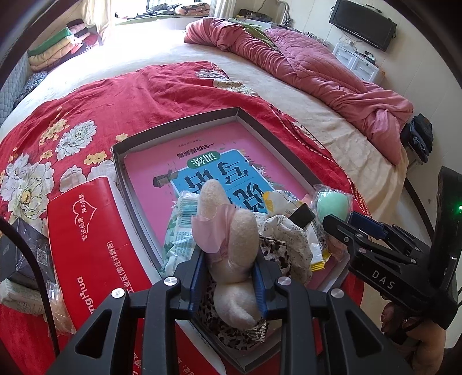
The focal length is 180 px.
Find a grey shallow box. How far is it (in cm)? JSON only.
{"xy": [158, 132], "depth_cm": 23.1}
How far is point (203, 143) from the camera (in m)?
0.26
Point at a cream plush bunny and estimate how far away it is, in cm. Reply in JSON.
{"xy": [225, 231], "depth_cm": 9.5}
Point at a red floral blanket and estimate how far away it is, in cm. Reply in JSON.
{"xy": [92, 120], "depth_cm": 26.2}
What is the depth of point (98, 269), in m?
0.08
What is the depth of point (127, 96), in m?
0.31
